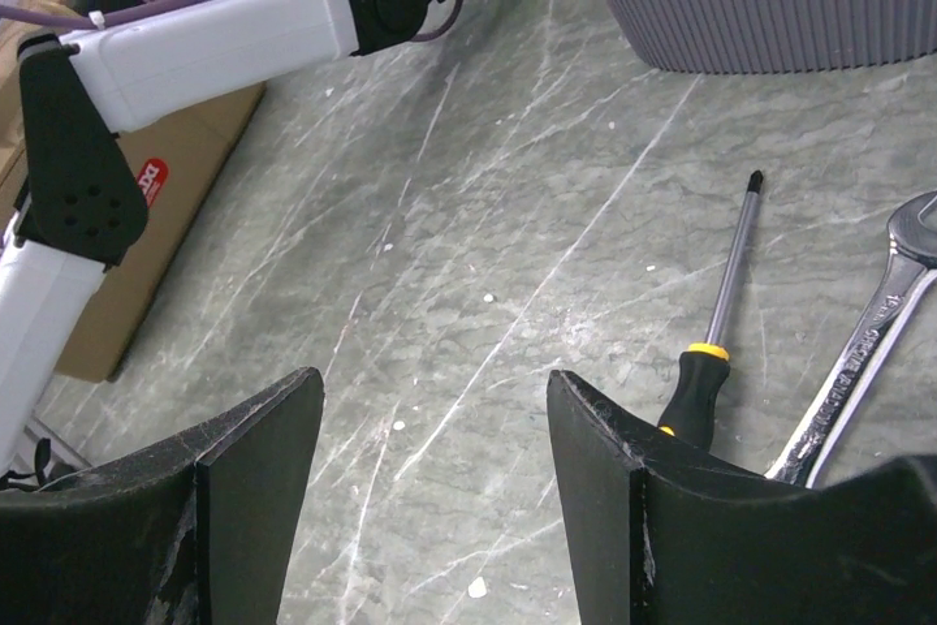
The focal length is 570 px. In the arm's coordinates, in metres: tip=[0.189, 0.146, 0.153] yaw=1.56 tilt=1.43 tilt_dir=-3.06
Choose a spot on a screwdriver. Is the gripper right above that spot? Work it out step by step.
Screwdriver: at (686, 422)
Where the gripper would land: (632, 487)
Offset right in the picture ~ 0.034 m
Offset up in the picture ~ 0.018 m
Picture right, in the arm's axes = (cos(yaw), sin(yaw)) = (cos(1.56), sin(1.56)) = (0.011, 1.000)
Picture up, in the arm's axes = (-sin(yaw), cos(yaw)) = (-1.000, 0.011)
Move = offset right * picture right + offset up * picture up = 0.034 * (0.011, 1.000) + 0.018 * (-1.000, 0.011) = (-0.018, 0.034) m
New position = tip + move = (0.189, 0.146) + (-0.018, 0.034) = (0.171, 0.180) m
Length of the move = sqrt((-0.018)**2 + 0.034**2) = 0.038 m
Lined up (within 0.02 m)? 0.038 >= 0.02, so no
